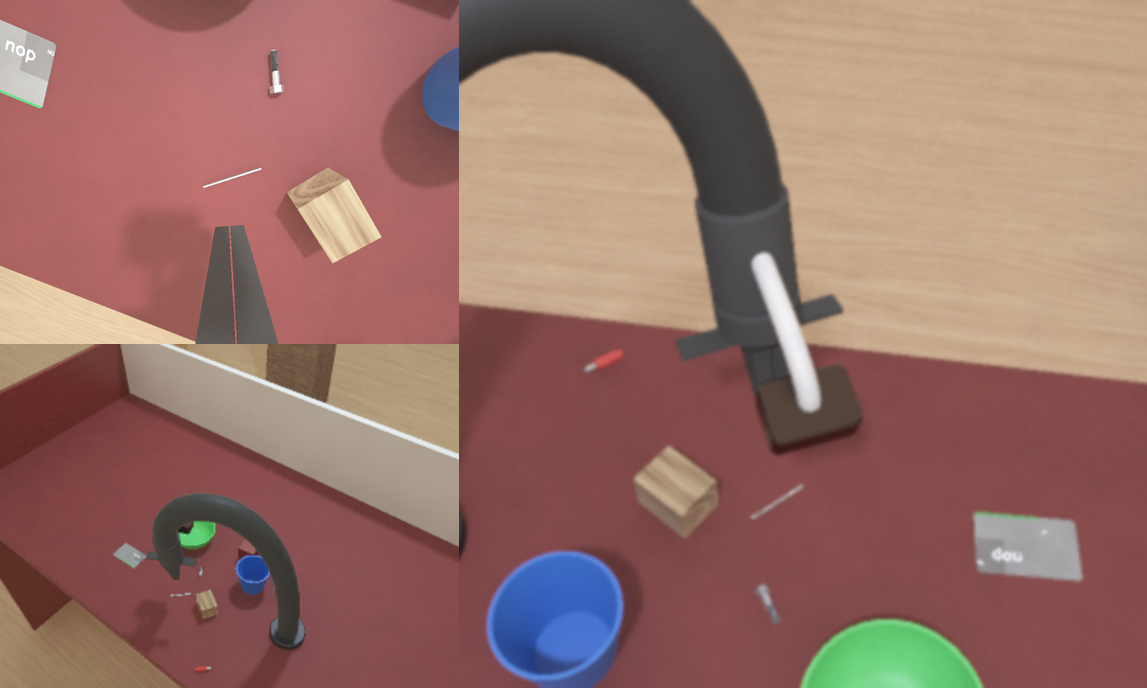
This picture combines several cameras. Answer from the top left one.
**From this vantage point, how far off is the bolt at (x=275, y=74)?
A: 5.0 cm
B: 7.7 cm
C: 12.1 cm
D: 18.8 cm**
D: 18.8 cm

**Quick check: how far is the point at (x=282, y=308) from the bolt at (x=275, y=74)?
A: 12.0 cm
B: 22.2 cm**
B: 22.2 cm

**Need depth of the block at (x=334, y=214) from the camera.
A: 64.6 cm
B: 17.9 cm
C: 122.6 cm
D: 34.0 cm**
B: 17.9 cm

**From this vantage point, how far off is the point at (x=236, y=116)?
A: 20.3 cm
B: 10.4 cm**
A: 20.3 cm

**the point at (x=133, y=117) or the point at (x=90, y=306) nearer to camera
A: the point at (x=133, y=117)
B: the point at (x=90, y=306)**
A: the point at (x=133, y=117)

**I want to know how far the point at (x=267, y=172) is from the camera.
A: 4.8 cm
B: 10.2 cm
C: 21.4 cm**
C: 21.4 cm

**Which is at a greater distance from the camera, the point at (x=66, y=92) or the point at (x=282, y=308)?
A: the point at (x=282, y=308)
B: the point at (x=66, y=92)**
A: the point at (x=282, y=308)

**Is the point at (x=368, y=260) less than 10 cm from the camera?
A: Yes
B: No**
B: No

